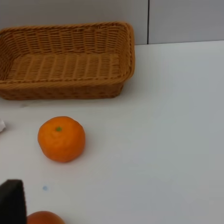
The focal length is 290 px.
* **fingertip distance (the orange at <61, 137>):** 12.3in
